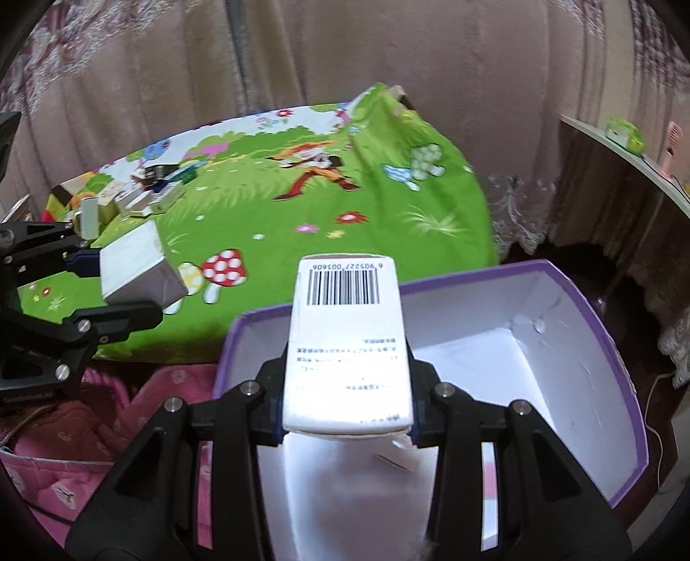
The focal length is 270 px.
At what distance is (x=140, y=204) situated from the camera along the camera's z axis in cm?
38.1

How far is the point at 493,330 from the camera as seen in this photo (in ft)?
0.956

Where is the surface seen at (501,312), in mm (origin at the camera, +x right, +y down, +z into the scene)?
(174, 48, 264)

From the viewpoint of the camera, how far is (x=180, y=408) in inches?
2.47

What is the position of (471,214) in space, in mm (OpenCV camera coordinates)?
(137, -62, 269)

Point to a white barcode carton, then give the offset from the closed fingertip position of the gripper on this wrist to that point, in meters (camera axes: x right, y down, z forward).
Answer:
[347,341], offset (-0.002, -0.013, -0.043)

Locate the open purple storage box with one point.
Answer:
(621, 371)

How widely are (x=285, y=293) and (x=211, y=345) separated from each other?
0.087 m

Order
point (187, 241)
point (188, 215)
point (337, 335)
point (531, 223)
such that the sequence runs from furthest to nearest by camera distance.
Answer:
point (531, 223) → point (188, 215) → point (187, 241) → point (337, 335)

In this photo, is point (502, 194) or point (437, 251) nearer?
point (437, 251)

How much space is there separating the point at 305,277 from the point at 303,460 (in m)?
0.211

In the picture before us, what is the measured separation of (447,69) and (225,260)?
2.242ft

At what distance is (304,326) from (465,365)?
24.8 centimetres

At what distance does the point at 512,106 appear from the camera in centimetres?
54.1

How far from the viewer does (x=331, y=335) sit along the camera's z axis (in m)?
0.087

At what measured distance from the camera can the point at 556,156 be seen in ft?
2.115

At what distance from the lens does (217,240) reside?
28.8cm

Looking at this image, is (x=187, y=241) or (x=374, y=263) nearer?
(x=374, y=263)

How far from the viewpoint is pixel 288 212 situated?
0.316 m
